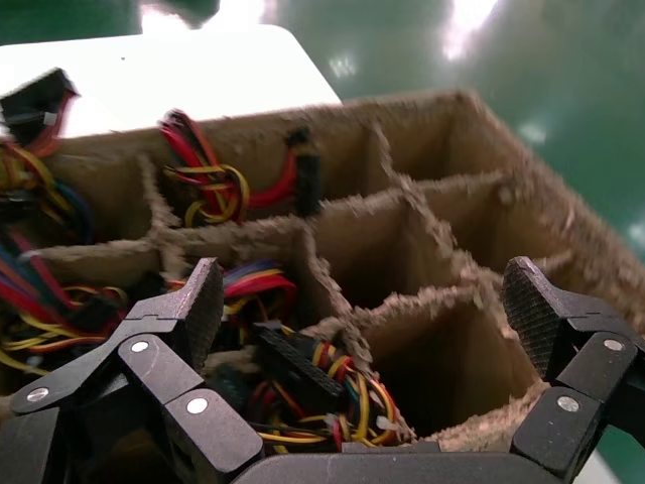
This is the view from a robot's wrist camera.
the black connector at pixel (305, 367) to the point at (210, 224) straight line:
14.8 centimetres.
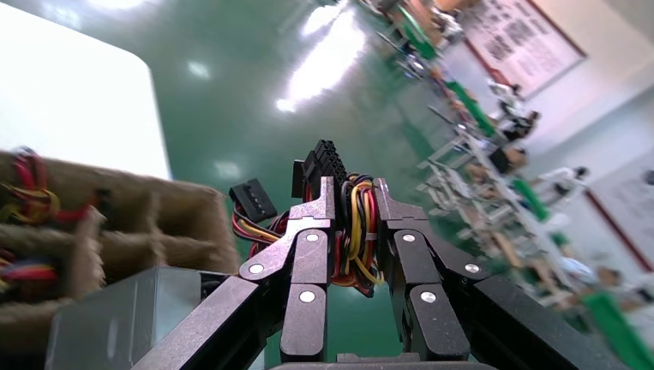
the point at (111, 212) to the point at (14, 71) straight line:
52.5 centimetres.
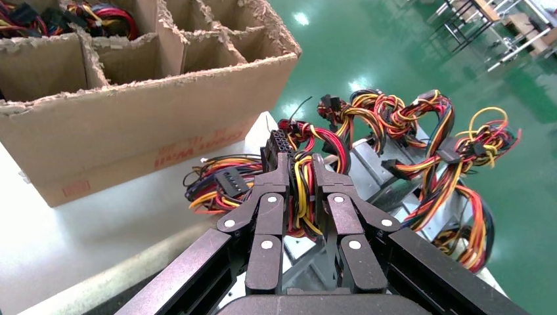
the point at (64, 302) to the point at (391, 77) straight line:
239.6 centimetres.
